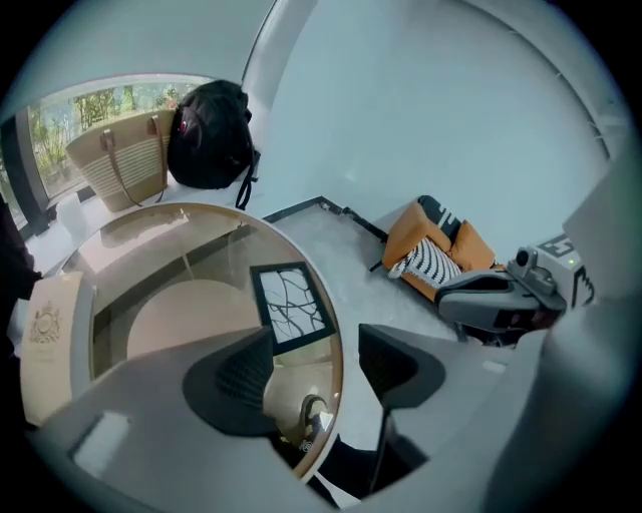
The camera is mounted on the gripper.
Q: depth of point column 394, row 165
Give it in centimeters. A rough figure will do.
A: about 114 centimeters
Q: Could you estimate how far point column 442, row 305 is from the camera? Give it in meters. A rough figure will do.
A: about 0.12 meters
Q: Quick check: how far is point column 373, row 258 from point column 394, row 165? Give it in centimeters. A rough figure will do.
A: about 84 centimeters
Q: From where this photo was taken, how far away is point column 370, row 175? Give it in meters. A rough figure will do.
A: about 1.28 meters
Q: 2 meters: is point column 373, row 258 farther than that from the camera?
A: no
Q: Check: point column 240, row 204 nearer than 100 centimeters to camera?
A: yes
